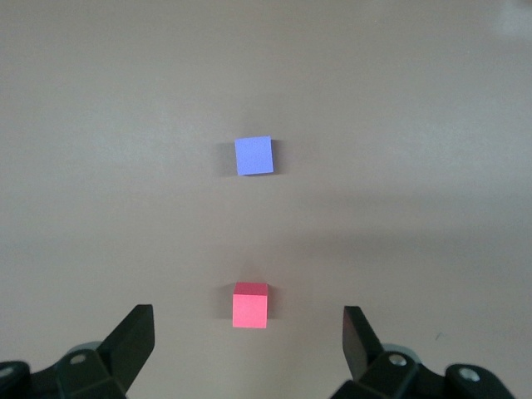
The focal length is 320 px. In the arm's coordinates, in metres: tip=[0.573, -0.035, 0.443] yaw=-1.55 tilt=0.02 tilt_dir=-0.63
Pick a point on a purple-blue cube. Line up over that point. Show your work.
Purple-blue cube: at (253, 156)
Where the gripper would land: (261, 218)
Gap right in the picture: about -0.011 m
Gap up in the picture: about 0.112 m
Picture right, in the arm's axes = (cos(yaw), sin(yaw)) = (cos(-1.55), sin(-1.55)) = (0.021, -1.000)
Picture up, in the arm's axes = (-sin(yaw), cos(yaw)) = (1.000, 0.021)
Move = gap right * picture right + gap up * picture up = -0.011 * (0.021, -1.000) + 0.112 * (1.000, 0.021) = (0.112, 0.013) m
Goal = tip + move = (0.573, -0.035) + (0.112, 0.013) = (0.685, -0.022) m
Length of the move = sqrt(0.112^2 + 0.013^2) = 0.113 m
Lined up to begin with (within 0.02 m)? 0.113 >= 0.02, so no
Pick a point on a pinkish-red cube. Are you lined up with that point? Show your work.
Pinkish-red cube: at (250, 305)
Where the gripper would land: (261, 218)
Gap right in the picture: about -0.021 m
Gap up in the picture: about -0.148 m
Picture right, in the arm's axes = (cos(yaw), sin(yaw)) = (cos(-1.55), sin(-1.55)) = (0.021, -1.000)
Picture up, in the arm's axes = (-sin(yaw), cos(yaw)) = (1.000, 0.021)
Move = gap right * picture right + gap up * picture up = -0.021 * (0.021, -1.000) + (-0.148) * (1.000, 0.021) = (-0.148, 0.018) m
Goal = tip + move = (0.573, -0.035) + (-0.148, 0.018) = (0.425, -0.017) m
Length of the move = sqrt((-0.148)^2 + 0.018^2) = 0.149 m
Lined up (within 0.02 m)? 0.149 >= 0.02, so no
